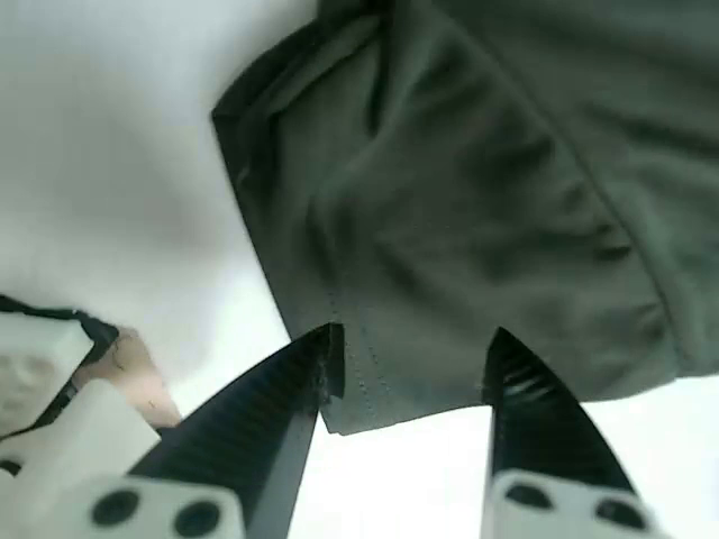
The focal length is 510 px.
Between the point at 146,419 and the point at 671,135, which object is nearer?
the point at 671,135

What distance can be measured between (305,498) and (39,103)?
148 mm

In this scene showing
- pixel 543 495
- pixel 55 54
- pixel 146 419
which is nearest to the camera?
pixel 543 495

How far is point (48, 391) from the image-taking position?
0.466 feet

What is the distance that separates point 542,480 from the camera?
0.078 m

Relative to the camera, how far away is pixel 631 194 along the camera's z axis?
14.7 cm

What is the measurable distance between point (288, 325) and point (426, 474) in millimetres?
77

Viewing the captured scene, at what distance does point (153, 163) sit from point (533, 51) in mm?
104

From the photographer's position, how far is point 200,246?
14.5cm

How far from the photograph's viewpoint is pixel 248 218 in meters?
0.143

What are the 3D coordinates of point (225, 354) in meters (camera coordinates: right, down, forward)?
(-0.046, 0.026, 0.159)

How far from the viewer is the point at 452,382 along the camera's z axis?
0.168m

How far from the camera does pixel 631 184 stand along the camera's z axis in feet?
0.479

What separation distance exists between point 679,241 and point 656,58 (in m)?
0.054

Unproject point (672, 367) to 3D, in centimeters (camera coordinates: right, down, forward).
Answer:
(10.0, 3.3, 17.0)

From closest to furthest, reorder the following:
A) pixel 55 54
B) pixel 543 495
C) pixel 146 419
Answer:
1. pixel 543 495
2. pixel 55 54
3. pixel 146 419

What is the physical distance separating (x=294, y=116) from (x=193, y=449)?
0.085 metres

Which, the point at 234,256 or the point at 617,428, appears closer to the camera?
the point at 234,256

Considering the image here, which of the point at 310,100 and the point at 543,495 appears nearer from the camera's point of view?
the point at 543,495

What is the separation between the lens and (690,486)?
0.627 feet

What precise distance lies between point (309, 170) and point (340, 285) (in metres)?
0.036

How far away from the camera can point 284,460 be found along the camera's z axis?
0.093m

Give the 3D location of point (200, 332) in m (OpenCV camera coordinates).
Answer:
(-0.052, 0.019, 0.155)
